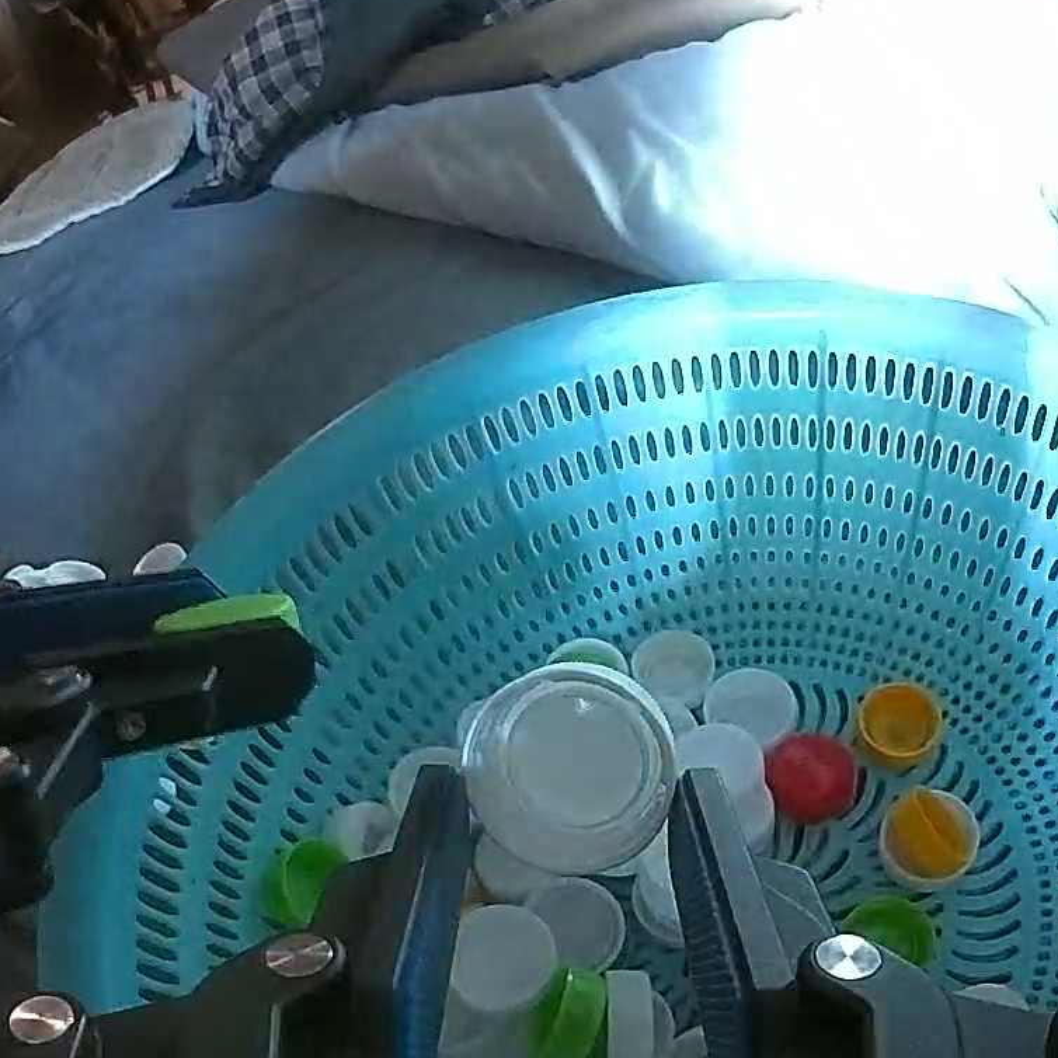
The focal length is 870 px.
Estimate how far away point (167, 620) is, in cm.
15.8
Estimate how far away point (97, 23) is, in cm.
255.4
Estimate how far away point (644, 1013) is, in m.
0.208
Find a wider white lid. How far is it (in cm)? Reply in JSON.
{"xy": [568, 766], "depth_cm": 11.9}
